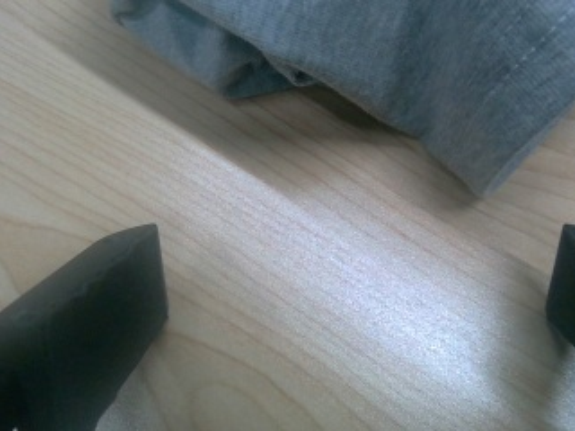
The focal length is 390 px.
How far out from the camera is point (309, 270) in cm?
10.1

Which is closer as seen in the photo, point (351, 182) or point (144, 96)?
point (351, 182)

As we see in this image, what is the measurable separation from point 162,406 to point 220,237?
1.65 inches

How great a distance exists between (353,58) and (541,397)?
9.1 cm

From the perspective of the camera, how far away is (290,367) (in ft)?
0.299

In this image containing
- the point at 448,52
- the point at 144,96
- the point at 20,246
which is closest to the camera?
the point at 448,52

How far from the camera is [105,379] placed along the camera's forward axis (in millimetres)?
69

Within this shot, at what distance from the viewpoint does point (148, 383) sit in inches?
3.65

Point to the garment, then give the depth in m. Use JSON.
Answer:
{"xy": [442, 72], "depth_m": 0.092}

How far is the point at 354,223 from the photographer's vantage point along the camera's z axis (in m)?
0.105

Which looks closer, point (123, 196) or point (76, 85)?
point (123, 196)

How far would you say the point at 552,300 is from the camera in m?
0.082

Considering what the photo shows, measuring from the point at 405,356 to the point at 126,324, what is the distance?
0.199ft

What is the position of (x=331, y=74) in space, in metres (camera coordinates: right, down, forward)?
(0.011, -0.035, 0.096)

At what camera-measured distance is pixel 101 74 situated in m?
0.137

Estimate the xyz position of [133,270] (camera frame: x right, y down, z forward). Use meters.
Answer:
(-0.028, 0.010, 0.075)

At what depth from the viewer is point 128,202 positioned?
0.374 feet

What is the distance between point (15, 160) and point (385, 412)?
125mm
